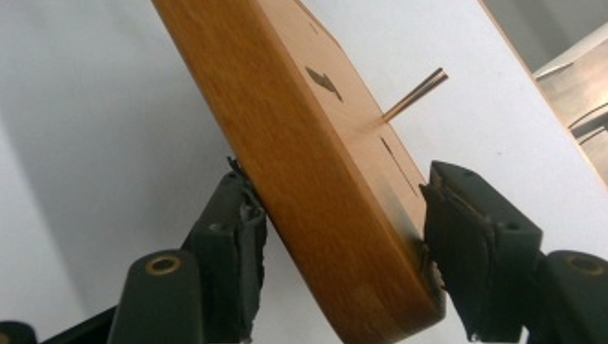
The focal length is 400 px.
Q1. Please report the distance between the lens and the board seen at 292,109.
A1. Approx. 82 mm

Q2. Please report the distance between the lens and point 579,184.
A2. Approx. 358 mm

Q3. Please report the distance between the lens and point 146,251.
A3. Approx. 163 mm

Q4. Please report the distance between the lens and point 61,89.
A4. Approx. 173 mm

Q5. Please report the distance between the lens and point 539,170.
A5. Approx. 334 mm

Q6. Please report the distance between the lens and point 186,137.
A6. Approx. 192 mm

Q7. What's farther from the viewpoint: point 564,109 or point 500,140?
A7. Point 564,109

